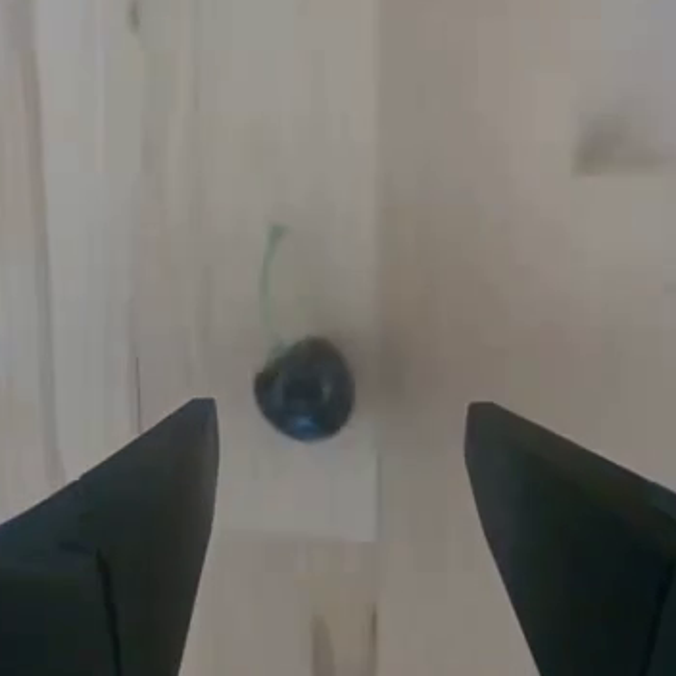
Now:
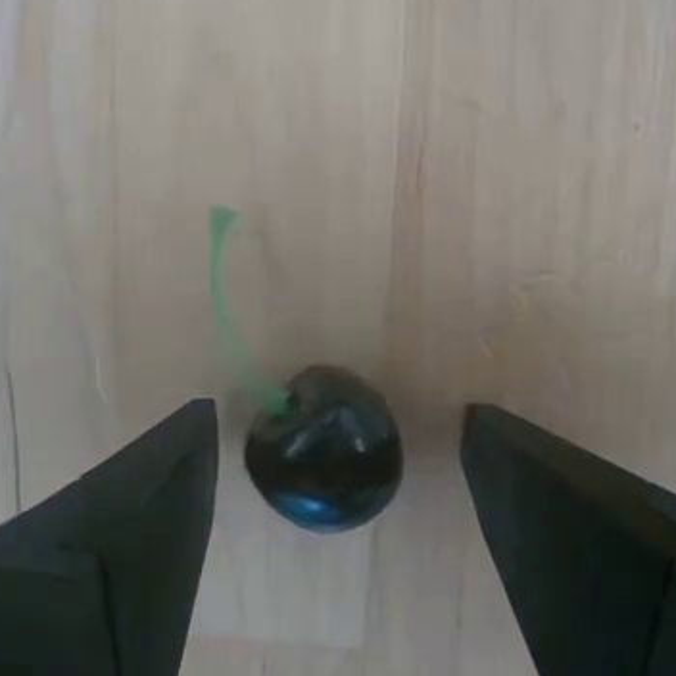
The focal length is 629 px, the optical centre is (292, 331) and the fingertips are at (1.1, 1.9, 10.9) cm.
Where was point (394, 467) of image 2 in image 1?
[350, 396]
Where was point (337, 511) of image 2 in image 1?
[318, 426]
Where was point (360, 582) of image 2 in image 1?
[370, 490]
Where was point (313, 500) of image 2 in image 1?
[305, 417]
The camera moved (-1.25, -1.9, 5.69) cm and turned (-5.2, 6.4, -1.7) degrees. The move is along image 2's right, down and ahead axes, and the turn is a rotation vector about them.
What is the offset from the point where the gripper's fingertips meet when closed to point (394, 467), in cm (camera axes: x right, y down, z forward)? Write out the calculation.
Same point in image 1: (350, 396)
Lens distortion: small
Without the rotation = (350, 396) rotated by (5.2, -6.4, 1.7) degrees = (278, 339)
Shift in y = 339 - 467 = -128 px
Pixels from centre = 339 - 331 = 8 px
Depth = (focal length * move down - pixels from centre * move ahead) / shift = (629 * (-1.9) - 8 * 5.69) / (-128) = (-1195.1 - 45.52) / (-128) = -1240.62 / (-128) = 9.7 cm
Right of the camera = (x - centre x) * depth / focal length = (394 - 292) * 9.7 / 629 = 1.6 cm
Down from the camera = (y - centre y) * depth / focal length = (467 - 331) * 9.7 / 629 = 2.1 cm
From the fingertips = (right, down, depth) - fingertips = (1.6, 2.1, 9.7) - (1.1, 1.9, 10.9) = (0.5, 0.2, -1.2) cm
Between the fingers? yes
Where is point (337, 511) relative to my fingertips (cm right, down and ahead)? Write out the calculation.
Same point in image 1: (318, 426)
Lens distortion: small
Without the rotation = (318, 426) rotated by (5.2, -6.4, 1.7) degrees = (246, 368)
Shift in y = 368 - 511 = -143 px
Pixels from centre = 368 - 331 = 37 px
Depth = (focal length * move down - pixels from centre * move ahead) / shift = (629 * (-1.9) - 37 * 5.69) / (-143) = (-1195.1 - 210.53) / (-143) = -1405.63 / (-143) = 9.8 cm
Right of the camera = (x - centre x) * depth / focal length = (337 - 292) * 9.8 / 629 = 0.7 cm
Down from the camera = (y - centre y) * depth / focal length = (511 - 331) * 9.8 / 629 = 2.8 cm
From the fingertips = (right, down, depth) - fingertips = (0.7, 2.8, 9.8) - (1.1, 1.9, 10.9) = (-0.4, 0.9, -1.1) cm
Between the fingers? yes
